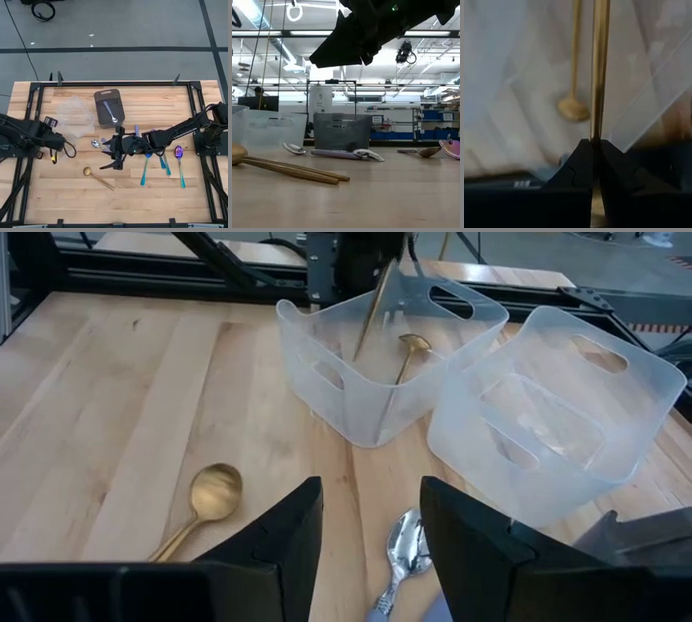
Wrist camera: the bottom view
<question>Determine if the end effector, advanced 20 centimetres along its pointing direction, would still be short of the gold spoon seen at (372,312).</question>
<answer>Yep.</answer>
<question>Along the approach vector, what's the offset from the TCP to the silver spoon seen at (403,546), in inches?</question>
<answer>4.1 inches.</answer>
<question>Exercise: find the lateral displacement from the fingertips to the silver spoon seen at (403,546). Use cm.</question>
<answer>Right 3.1 centimetres.</answer>
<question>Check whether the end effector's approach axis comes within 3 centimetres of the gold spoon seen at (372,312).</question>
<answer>Nope.</answer>
